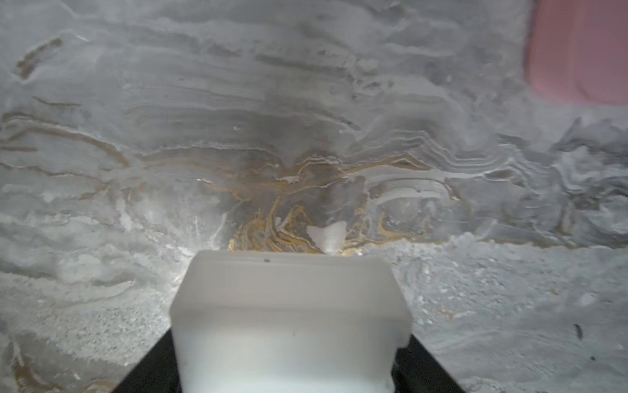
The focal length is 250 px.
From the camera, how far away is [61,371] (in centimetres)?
13.3

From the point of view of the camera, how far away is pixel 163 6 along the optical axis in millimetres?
89

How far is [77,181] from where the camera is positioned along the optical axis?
0.10 metres

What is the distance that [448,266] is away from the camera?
6.09 inches

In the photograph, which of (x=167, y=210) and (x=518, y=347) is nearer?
(x=167, y=210)

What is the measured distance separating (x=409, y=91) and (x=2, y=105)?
17.3cm

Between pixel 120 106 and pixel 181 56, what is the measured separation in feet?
0.11

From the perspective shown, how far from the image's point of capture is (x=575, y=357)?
0.20 m

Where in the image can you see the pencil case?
[290,317]

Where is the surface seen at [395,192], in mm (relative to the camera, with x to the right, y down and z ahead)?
(41, -2, 133)

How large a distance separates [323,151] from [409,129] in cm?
4.2

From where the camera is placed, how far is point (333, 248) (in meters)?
0.14

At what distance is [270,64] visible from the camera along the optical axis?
0.10 meters

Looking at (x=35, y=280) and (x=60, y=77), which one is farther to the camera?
(x=35, y=280)

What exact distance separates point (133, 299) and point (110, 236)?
0.04m

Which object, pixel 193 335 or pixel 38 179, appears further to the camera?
pixel 38 179

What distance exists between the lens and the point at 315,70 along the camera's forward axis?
0.351 feet

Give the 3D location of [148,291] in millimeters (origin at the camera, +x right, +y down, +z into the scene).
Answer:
(-89, 47, 127)
